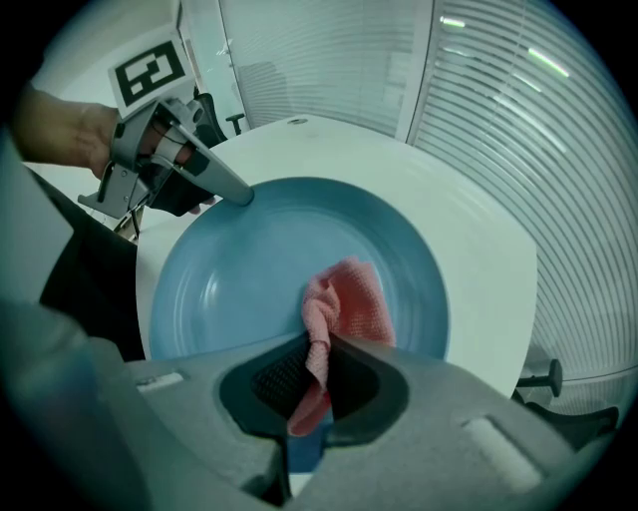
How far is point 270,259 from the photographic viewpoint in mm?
143

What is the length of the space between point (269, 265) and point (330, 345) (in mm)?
88

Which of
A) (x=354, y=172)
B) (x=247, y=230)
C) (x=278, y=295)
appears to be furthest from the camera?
(x=354, y=172)

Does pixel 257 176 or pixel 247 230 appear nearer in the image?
pixel 247 230

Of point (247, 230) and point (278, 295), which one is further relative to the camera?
point (247, 230)

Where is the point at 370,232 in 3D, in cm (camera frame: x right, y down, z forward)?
(4.9, -2.2, 14.4)

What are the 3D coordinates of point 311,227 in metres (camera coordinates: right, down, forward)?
(-0.010, -0.029, 0.157)

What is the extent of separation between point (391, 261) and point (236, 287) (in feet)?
0.477

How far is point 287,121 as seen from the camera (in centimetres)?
40.3

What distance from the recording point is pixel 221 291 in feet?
0.418

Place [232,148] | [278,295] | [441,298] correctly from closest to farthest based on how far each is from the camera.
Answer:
[441,298] < [278,295] < [232,148]

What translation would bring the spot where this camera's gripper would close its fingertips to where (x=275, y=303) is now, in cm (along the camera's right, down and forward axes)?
(-3.2, -1.1, 1.6)

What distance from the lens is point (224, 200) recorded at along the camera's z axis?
14.4 centimetres

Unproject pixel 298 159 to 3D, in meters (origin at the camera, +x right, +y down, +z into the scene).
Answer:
(-0.041, -0.175, 0.248)

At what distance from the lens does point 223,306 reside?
12.2cm

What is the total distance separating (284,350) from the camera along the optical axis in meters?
0.074

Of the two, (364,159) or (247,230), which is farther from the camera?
(364,159)

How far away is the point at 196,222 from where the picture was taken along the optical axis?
0.132 metres

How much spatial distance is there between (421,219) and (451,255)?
58mm

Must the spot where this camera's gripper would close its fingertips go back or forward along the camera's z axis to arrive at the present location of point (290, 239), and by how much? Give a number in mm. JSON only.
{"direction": "forward", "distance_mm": 46}

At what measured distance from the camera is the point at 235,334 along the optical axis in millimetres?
110

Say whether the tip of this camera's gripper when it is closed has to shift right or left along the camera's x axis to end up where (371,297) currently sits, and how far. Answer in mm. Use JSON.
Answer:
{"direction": "right", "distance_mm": 43}

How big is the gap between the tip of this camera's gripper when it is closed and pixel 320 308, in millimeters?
14

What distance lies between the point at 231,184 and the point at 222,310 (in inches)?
4.80

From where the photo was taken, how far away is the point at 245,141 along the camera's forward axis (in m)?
0.331

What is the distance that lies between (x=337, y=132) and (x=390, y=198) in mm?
273

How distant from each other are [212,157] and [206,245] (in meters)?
0.089
